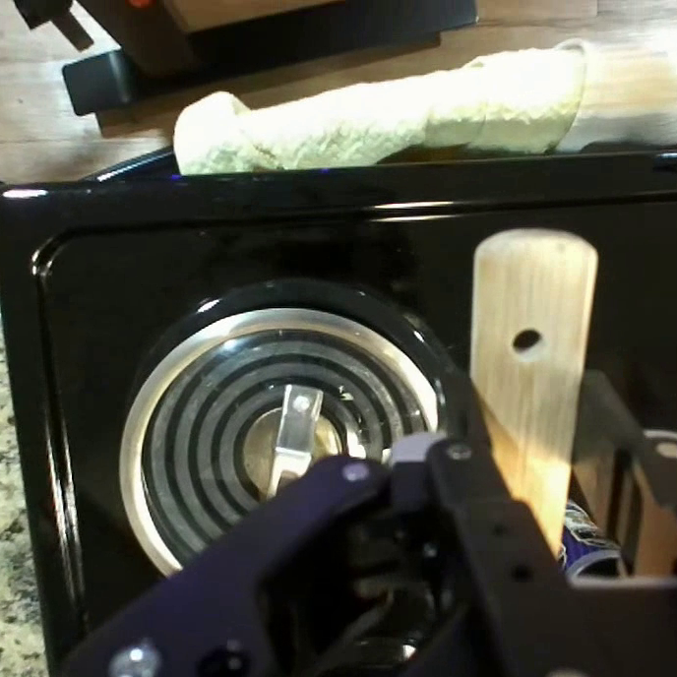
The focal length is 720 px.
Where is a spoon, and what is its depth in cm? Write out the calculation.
Location: (536, 304)
Opposite edges: (471, 379), (579, 393)
Apparent size = sqrt((579 - 471)**2 + (393 - 379)**2) = 109 px
Actual size ~ 2.5 cm
Depth = focal length * actual size / apparent size = 720 * 2.5 / 109 = 16.5 cm
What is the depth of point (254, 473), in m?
0.387
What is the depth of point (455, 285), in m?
0.399
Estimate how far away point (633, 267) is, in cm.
41.1
